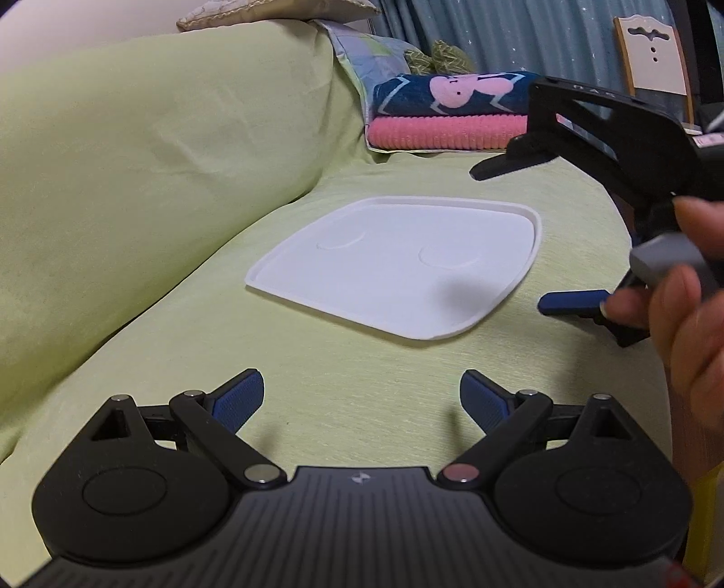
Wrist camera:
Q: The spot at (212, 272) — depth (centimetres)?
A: 45.0
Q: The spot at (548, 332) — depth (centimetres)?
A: 20.4
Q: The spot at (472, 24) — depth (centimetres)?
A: 123.4
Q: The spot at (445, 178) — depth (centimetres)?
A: 55.4
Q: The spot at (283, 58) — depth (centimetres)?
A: 59.6
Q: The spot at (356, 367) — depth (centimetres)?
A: 22.2
